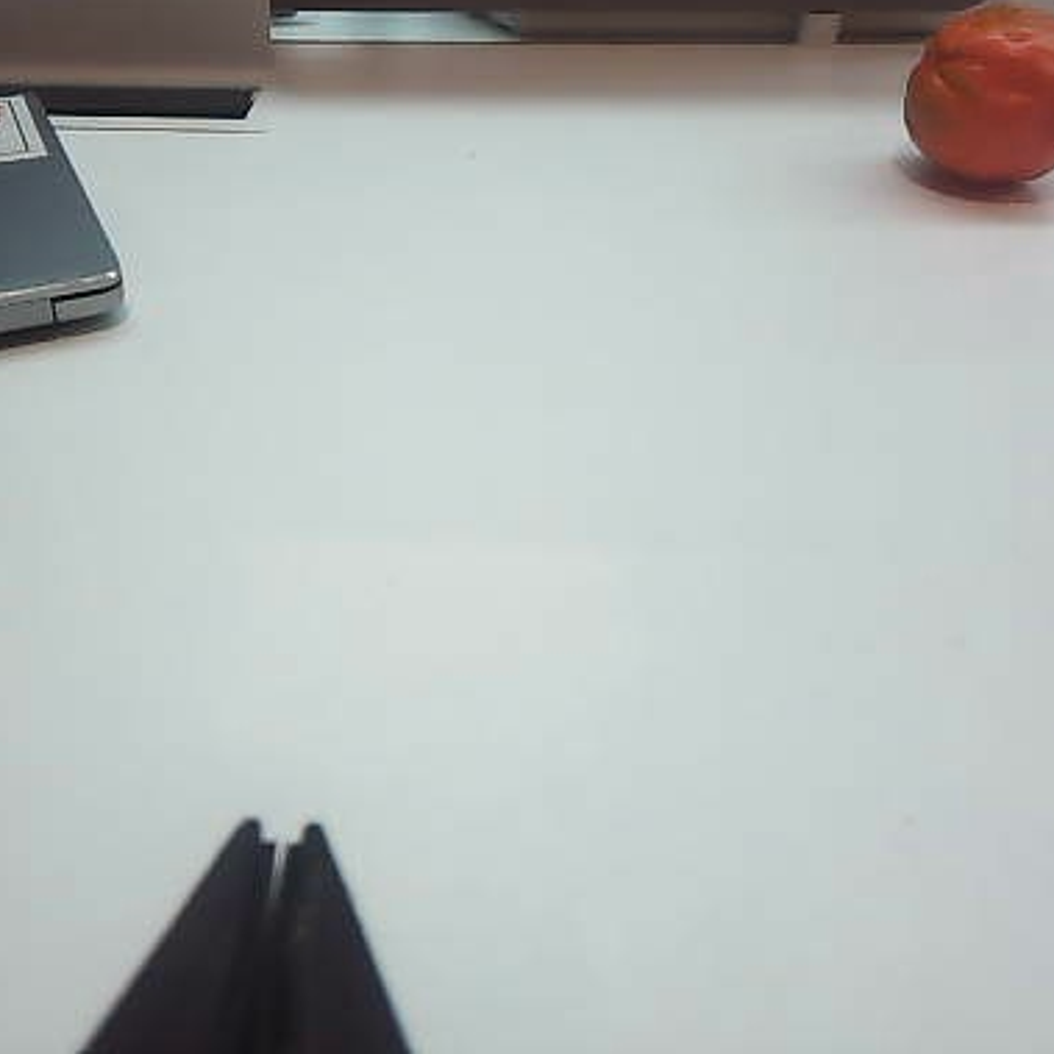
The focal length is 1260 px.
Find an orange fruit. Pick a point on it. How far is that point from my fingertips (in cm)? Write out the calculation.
Where the fingertips would meet: pixel (284, 874), depth: about 9.6 cm
Orange fruit: pixel (1002, 93), depth: about 52.7 cm
Ahead = object depth - fingertip depth = 52.7 - 9.6 = 43.1 cm
Right of the fingertips: about 25.7 cm
Down from the fingertips: about -15.7 cm
Straight-line distance = sqrt(ahead^2 + right^2 + down^2) = sqrt(43.1^2 + 25.7^2 + (-15.7)^2) = 52.6 cm
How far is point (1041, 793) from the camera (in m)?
0.28
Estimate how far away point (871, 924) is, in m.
0.25
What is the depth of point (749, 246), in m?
0.52
